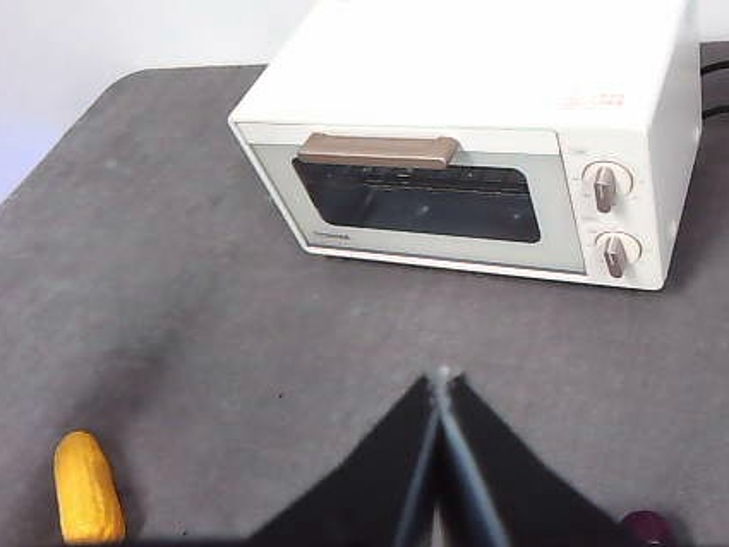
- pixel x=343, y=482 camera range: 0.09 m
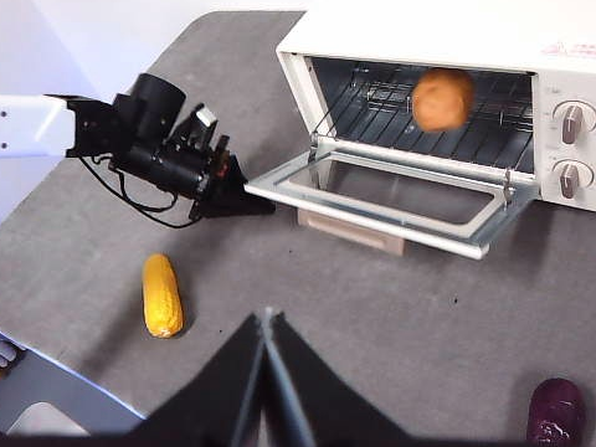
- pixel x=334, y=200 camera range: 0.65 m
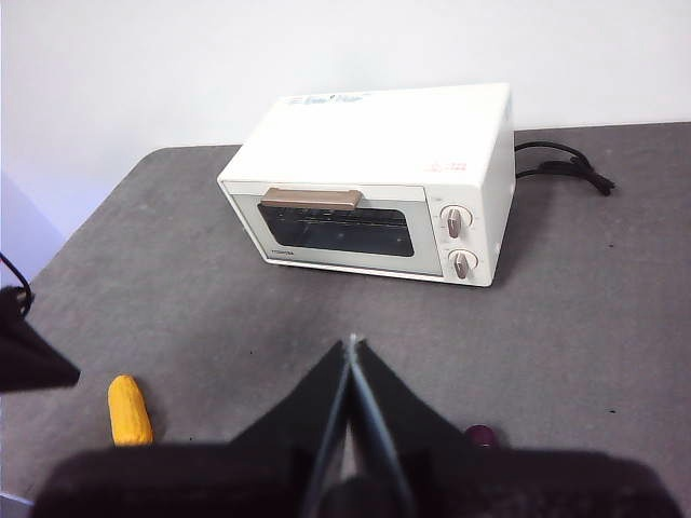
- pixel x=609, y=50 camera range: 0.74 m
